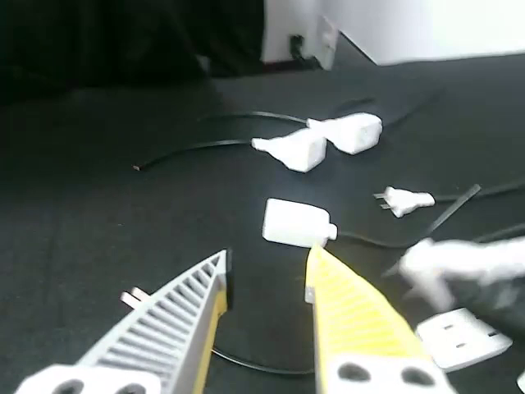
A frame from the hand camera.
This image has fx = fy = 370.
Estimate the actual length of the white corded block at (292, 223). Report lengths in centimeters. 5.9 centimeters
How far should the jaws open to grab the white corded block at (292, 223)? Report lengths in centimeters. 3.4 centimeters
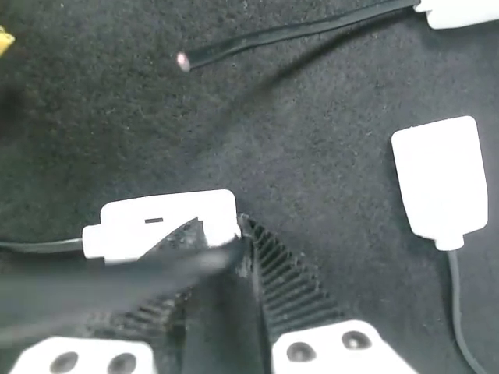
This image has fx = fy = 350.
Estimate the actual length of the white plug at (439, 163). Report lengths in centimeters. 5.6 centimeters
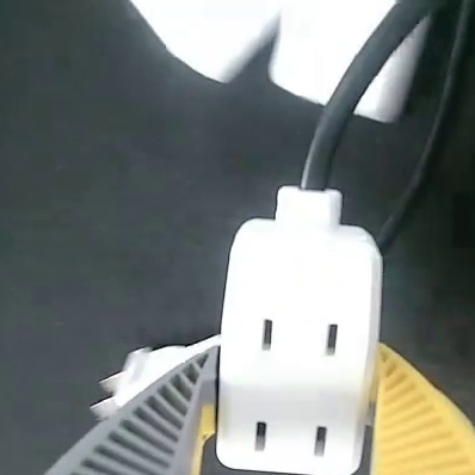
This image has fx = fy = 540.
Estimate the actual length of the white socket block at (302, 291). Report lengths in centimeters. 5.8 centimeters
